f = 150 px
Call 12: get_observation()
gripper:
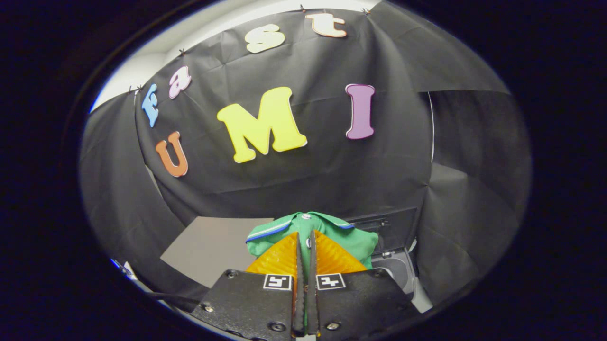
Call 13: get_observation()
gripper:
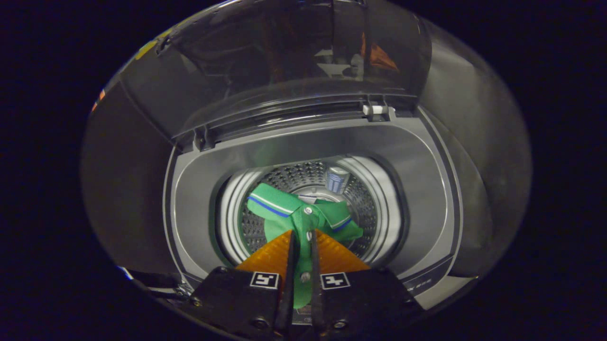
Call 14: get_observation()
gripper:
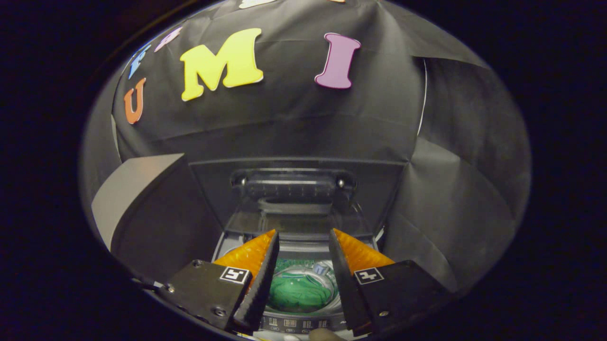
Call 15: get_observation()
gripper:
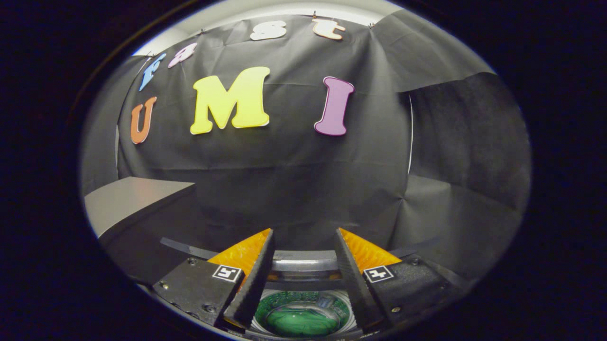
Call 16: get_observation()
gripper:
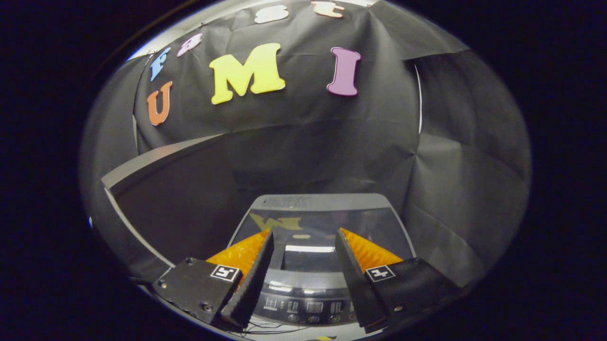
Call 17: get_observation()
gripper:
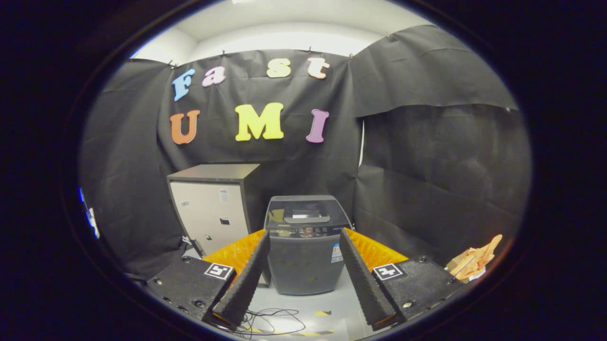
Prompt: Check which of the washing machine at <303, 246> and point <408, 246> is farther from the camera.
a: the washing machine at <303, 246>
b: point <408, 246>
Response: b: point <408, 246>

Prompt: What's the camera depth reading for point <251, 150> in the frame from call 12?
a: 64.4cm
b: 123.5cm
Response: a: 64.4cm

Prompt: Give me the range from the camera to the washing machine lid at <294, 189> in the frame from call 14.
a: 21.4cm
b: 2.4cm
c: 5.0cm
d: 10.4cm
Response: a: 21.4cm

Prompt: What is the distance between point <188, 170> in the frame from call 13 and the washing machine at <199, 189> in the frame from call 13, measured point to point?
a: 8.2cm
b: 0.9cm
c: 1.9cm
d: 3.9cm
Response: d: 3.9cm

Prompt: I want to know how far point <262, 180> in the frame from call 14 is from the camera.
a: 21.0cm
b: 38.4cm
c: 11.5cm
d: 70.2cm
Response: a: 21.0cm

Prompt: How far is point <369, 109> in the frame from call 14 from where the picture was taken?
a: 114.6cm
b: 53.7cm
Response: b: 53.7cm

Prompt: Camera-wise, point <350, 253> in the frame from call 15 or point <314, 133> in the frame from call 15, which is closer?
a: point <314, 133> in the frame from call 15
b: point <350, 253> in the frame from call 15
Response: b: point <350, 253> in the frame from call 15

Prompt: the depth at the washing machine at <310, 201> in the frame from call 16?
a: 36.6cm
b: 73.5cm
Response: a: 36.6cm

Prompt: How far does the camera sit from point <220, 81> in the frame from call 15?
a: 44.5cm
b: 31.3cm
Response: a: 44.5cm

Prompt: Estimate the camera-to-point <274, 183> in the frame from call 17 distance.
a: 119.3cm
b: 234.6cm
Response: a: 119.3cm

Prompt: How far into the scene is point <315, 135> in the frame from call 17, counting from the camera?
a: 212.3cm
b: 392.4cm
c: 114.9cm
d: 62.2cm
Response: c: 114.9cm

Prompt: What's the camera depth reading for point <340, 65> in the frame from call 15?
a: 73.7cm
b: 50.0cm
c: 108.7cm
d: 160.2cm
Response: b: 50.0cm

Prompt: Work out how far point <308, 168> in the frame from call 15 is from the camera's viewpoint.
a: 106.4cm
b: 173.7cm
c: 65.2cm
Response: c: 65.2cm

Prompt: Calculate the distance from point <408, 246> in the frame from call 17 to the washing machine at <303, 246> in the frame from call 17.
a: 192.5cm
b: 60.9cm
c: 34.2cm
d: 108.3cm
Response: b: 60.9cm

